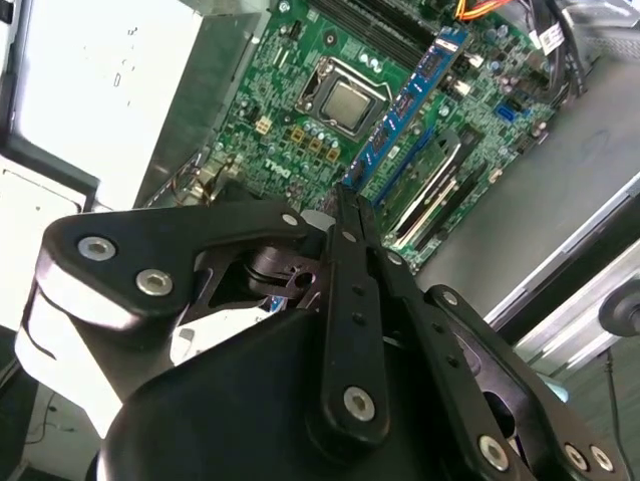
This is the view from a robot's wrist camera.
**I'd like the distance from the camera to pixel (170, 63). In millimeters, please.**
The depth is 203 mm.

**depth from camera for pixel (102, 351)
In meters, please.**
The depth is 0.070 m.

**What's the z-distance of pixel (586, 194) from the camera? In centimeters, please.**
Estimated at 26.4 cm.

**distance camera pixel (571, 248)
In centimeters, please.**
Its depth is about 23.1 cm.

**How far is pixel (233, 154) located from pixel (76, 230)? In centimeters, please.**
roughly 31.1 cm

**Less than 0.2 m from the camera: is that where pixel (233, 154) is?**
No

